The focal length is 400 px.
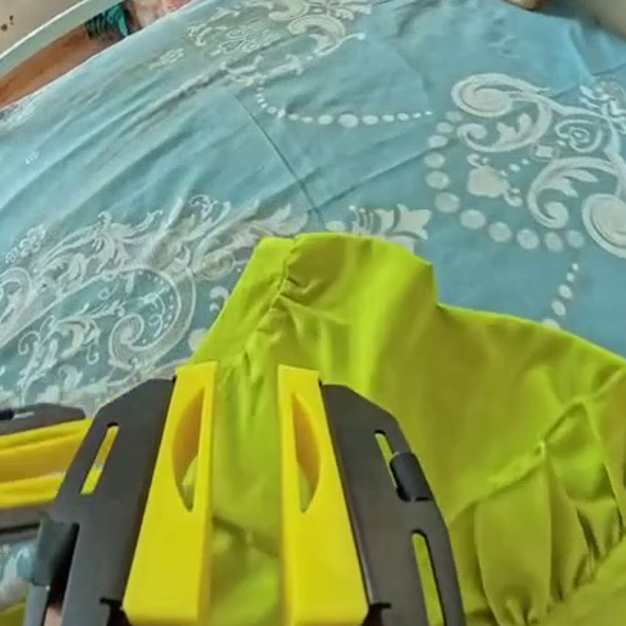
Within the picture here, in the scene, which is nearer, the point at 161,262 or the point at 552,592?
the point at 552,592

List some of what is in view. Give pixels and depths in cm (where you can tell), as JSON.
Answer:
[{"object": "shirt", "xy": [560, 484], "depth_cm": 21.0}, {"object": "sleeve", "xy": [332, 299]}]

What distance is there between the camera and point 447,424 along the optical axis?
25.3 cm

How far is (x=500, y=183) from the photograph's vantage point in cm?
36.7

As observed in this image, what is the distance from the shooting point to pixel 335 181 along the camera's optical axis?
0.393 meters

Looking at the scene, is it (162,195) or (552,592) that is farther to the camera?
(162,195)

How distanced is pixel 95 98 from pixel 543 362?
0.716 m

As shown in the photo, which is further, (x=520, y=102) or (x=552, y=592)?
(x=520, y=102)

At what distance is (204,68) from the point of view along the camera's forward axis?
0.542m

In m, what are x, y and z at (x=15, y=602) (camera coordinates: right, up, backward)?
(-0.257, -0.247, -0.226)

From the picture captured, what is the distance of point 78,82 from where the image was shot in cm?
61.7

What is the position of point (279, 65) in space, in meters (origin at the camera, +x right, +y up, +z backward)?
(-0.035, 0.344, -0.512)

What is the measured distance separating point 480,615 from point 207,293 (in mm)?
325

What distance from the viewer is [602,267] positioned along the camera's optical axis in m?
0.312

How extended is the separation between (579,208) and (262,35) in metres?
0.513

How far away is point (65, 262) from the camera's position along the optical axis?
1.316 feet

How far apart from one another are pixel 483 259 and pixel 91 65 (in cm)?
77.6

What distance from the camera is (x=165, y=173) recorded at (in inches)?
17.33
